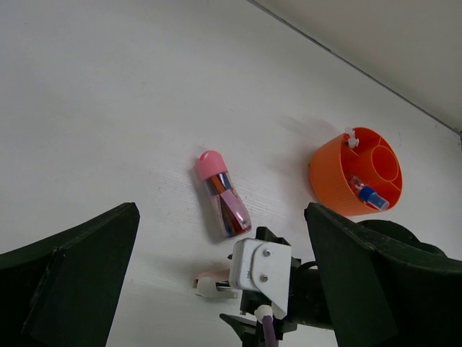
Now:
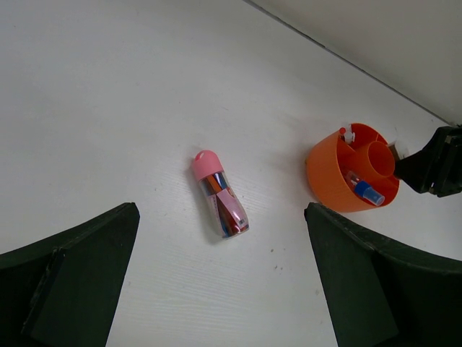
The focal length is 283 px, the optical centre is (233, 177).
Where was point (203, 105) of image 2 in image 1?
[209, 105]
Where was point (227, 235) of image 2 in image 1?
[229, 235]
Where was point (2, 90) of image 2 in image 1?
[11, 86]
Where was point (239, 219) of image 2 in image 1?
[242, 219]
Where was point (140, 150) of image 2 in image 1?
[145, 149]
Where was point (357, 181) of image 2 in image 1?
[361, 186]
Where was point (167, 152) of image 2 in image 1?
[171, 151]
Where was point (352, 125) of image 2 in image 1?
[356, 129]
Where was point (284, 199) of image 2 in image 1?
[286, 201]
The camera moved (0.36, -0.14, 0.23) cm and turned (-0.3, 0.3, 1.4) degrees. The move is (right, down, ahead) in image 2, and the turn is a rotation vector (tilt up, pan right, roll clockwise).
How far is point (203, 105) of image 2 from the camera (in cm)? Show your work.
Same point in image 1: (209, 105)
Lens distortion: small
With the camera's turn undone = (209, 105) rotated by (0.3, -0.3, -1.4) degrees = (206, 104)
Shift in x = 206 - 203 = 3 px, too small to triangulate
Depth ≈ 47.5 cm
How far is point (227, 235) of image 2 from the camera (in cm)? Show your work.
Same point in image 1: (229, 235)
Lens distortion: small
With the camera's turn undone = (229, 235) rotated by (0.3, -0.3, -1.4) degrees = (229, 234)
Shift in x = 229 - 227 = 2 px, too small to triangulate
Depth ≈ 39.7 cm
